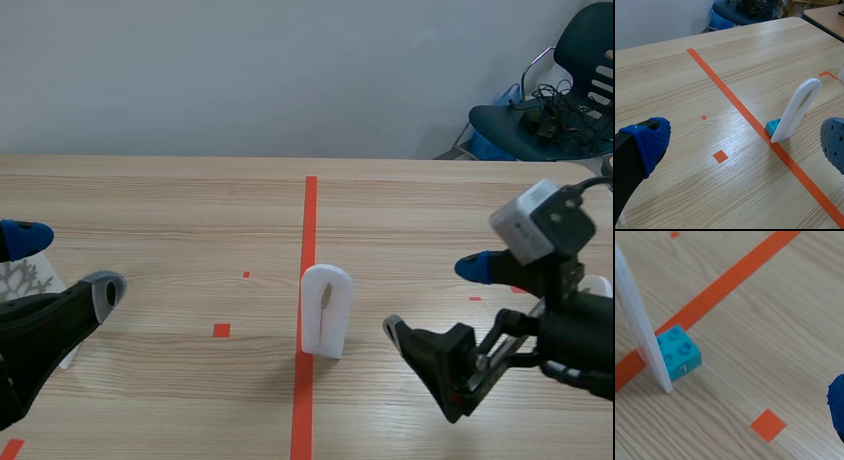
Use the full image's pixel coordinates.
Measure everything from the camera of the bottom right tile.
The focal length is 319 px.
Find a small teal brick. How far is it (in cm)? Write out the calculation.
Position in the image: (678, 353)
Endpoints: (665, 332), (689, 371)
Size in pixels = sqrt((689 - 665)^2 + (371 - 332)^2) = 46 px
Actual size: about 3.7 cm
Distance = focal length * actual size / size in pixels = 319 * 3.7 / 46 = 25.7 cm
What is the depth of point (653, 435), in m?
0.236
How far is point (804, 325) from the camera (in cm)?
27.3
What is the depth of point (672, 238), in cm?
32.1
